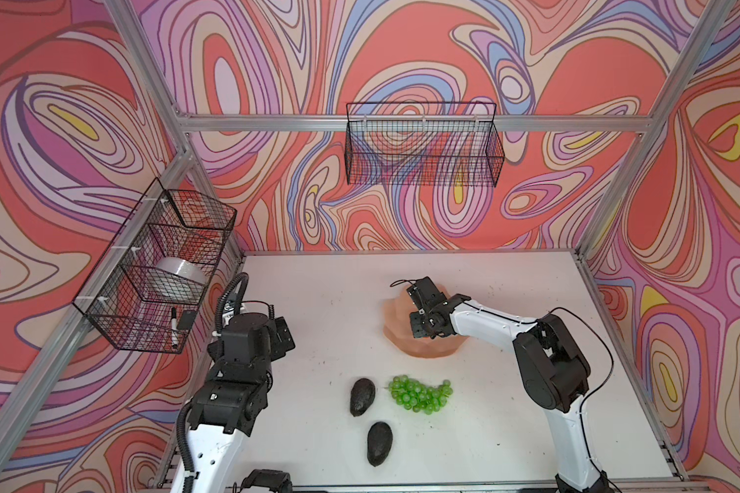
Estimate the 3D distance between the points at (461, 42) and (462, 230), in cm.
55.1
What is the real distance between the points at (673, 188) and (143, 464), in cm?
138.0
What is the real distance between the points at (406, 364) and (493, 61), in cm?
76.6
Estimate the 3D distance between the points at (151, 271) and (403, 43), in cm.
72.5
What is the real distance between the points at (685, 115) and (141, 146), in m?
1.250
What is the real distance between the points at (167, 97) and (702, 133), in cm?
122.2
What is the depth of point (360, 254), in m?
1.276
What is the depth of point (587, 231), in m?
1.247
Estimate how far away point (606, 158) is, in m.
1.023
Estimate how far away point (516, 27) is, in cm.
79.8
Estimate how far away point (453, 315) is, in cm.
72.0
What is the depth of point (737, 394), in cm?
70.9
